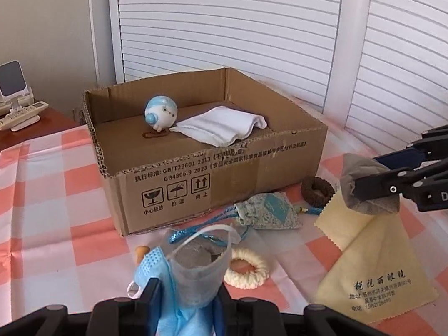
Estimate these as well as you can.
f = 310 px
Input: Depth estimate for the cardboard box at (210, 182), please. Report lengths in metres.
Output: 0.297 metres or so.
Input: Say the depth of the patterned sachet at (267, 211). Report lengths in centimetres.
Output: The patterned sachet at (267, 211) sits about 29.8 centimetres away.
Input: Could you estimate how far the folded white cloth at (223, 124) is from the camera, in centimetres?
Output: About 42.5 centimetres.
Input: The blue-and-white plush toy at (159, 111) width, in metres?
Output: 0.048 metres, roughly.
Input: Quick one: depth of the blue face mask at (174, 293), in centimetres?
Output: The camera is 12.1 centimetres from the blue face mask at (174, 293).
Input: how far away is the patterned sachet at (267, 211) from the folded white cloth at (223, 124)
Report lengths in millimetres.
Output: Around 178 millimetres.
